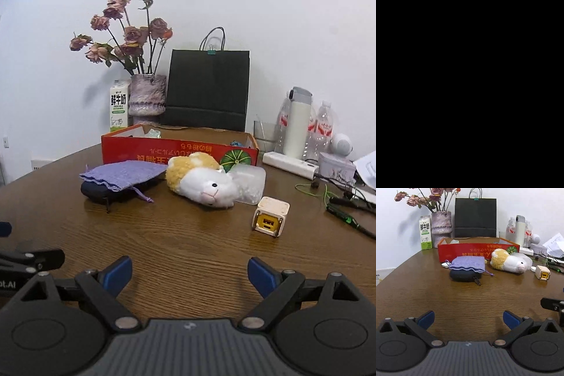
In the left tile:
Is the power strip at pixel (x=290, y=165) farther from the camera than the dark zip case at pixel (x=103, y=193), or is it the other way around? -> the power strip
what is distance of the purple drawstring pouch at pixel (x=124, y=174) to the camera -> approximately 33.0cm
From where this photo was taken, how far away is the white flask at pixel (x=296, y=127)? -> approximately 54.1cm
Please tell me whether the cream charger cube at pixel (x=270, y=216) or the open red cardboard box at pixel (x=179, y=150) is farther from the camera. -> the open red cardboard box
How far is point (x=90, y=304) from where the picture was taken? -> approximately 6.4cm
